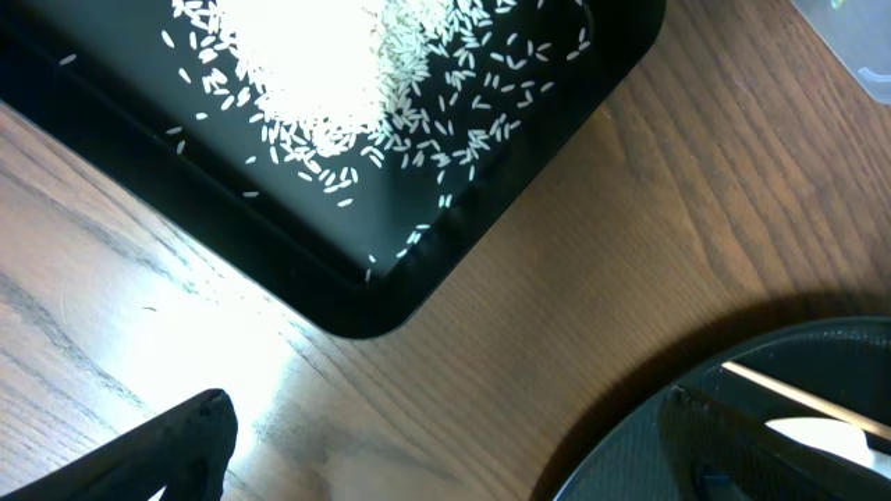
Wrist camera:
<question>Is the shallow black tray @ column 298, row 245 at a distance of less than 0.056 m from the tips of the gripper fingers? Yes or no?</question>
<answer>no</answer>
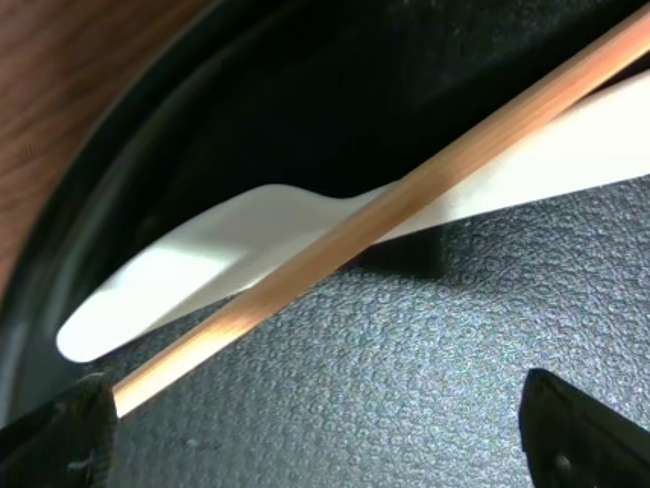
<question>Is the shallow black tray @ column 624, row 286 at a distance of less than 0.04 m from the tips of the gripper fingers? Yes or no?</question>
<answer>no</answer>
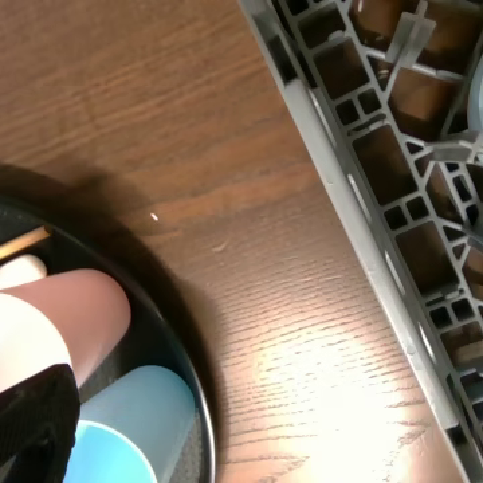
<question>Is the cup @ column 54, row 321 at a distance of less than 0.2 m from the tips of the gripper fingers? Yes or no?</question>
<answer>yes</answer>
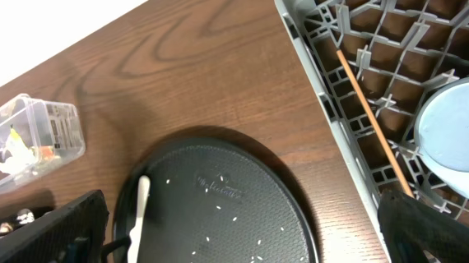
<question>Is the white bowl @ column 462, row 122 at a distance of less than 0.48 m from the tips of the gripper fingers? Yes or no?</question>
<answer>yes</answer>
